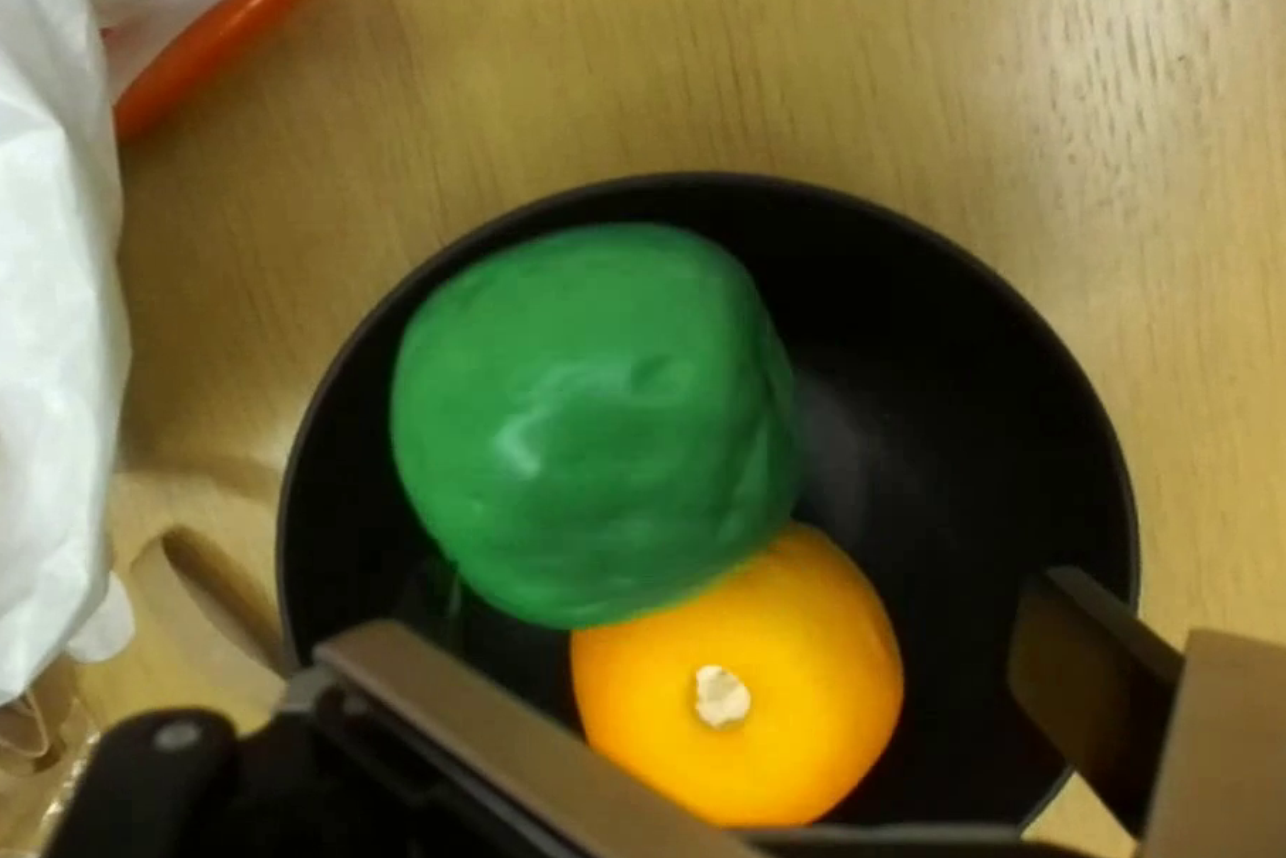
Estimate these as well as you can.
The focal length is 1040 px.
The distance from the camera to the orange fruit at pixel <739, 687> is 8.6 inches.
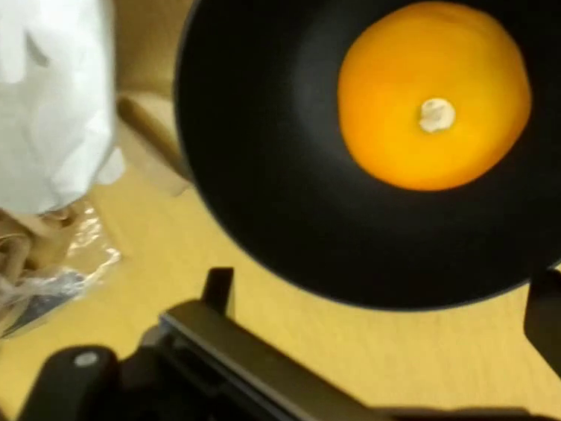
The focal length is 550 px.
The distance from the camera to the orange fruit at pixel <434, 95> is 7.9 inches.
